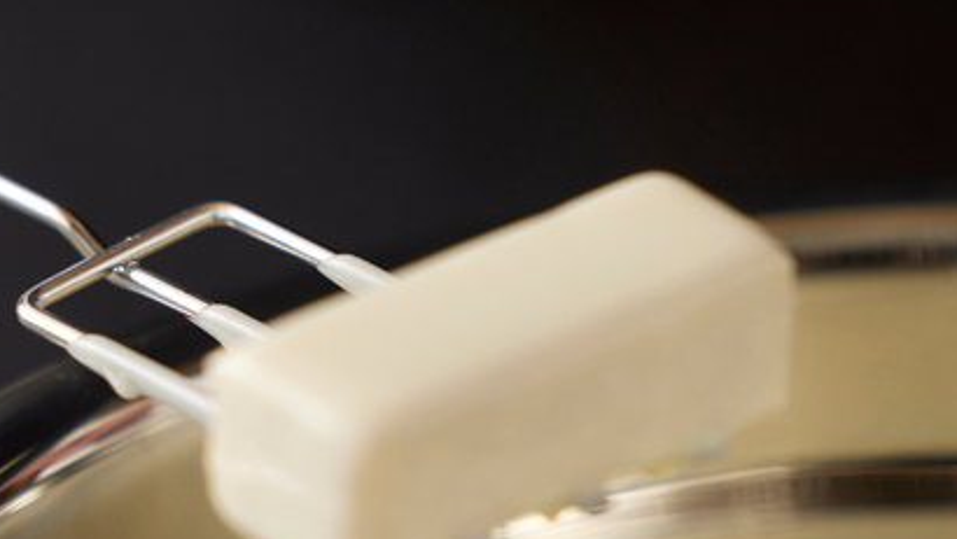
range to the white chocolate block located at (500, 379) = 0.24 meters
the white chocolate block located at (500, 379) width, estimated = 0.02 meters
